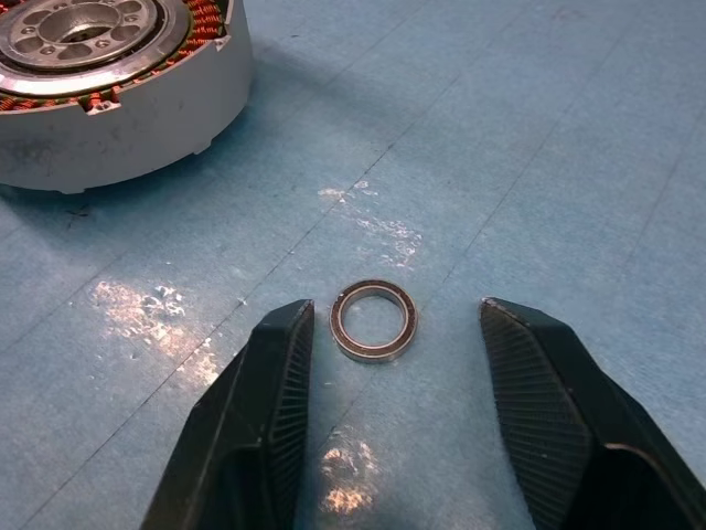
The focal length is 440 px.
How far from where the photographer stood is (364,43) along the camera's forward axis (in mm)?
173

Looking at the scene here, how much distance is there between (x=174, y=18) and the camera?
13.1 centimetres

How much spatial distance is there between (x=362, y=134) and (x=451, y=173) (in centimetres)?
3.3

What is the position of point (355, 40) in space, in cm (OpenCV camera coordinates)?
(0.4, -9.0, 17.5)

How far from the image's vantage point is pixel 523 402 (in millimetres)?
83

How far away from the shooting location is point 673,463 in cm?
5.9

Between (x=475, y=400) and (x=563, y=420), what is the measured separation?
30 mm

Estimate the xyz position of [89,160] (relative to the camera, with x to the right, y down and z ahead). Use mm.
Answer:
(-66, -27, 111)

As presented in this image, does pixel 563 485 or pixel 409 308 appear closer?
pixel 563 485

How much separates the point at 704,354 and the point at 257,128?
141mm

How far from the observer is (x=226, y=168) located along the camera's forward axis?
5.42 inches

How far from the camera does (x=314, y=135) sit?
14.5 centimetres

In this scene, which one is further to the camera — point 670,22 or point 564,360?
point 670,22

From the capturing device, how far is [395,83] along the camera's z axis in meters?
0.16

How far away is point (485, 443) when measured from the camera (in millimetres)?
91

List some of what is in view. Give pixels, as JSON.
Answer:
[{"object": "small loose ring", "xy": [373, 319]}]

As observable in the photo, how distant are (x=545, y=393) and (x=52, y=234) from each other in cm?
13.5
